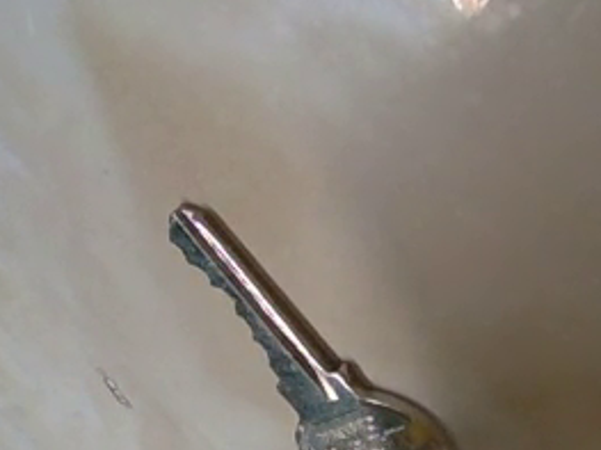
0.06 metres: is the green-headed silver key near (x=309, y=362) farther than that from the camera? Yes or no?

yes

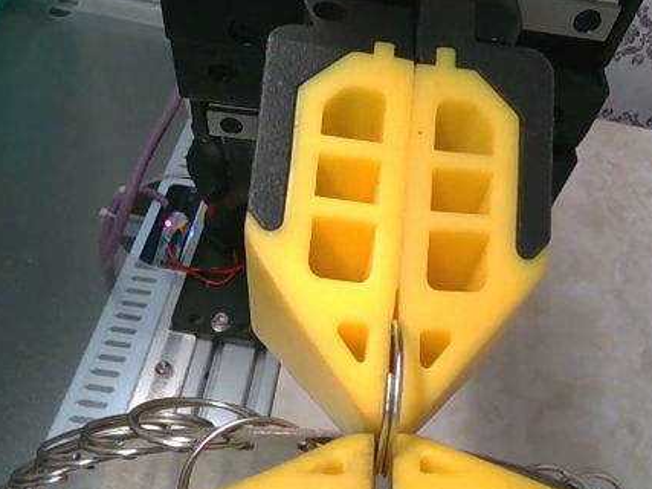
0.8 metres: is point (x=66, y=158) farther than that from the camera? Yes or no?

no

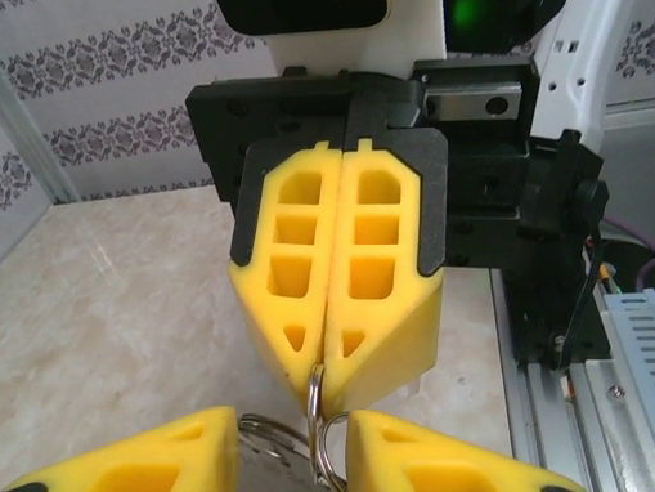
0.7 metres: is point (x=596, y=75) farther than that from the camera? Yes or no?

no

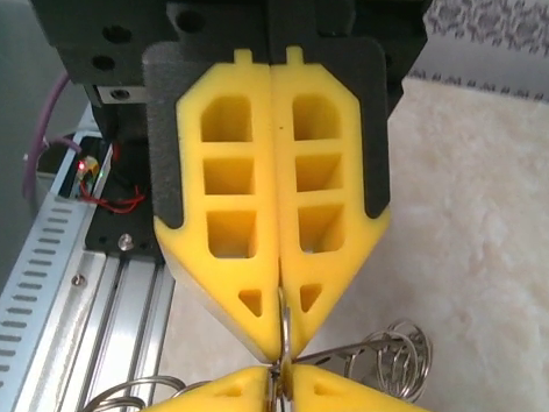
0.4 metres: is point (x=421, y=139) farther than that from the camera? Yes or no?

yes

